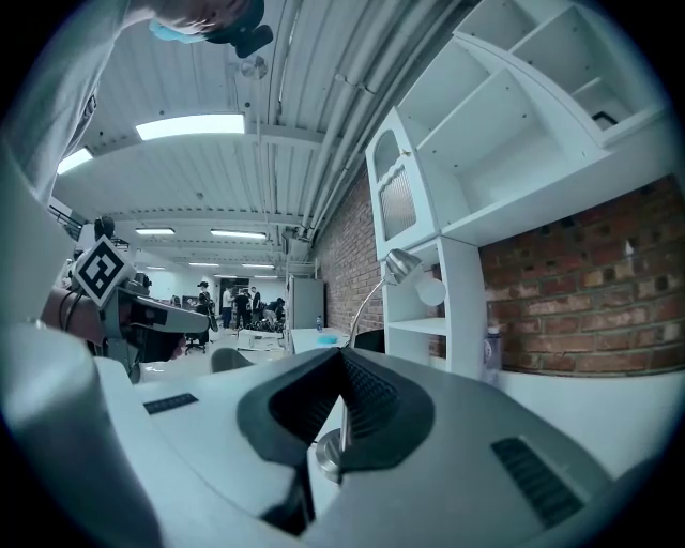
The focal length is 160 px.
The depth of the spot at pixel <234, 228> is 315 cm.
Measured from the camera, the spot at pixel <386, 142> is 59 cm away.
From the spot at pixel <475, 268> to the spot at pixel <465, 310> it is 16 cm.
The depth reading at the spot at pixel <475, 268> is 43 cm.
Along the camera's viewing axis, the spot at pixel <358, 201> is 162 cm out.
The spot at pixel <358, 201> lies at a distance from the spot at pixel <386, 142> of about 104 cm.
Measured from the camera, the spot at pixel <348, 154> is 150 cm away.
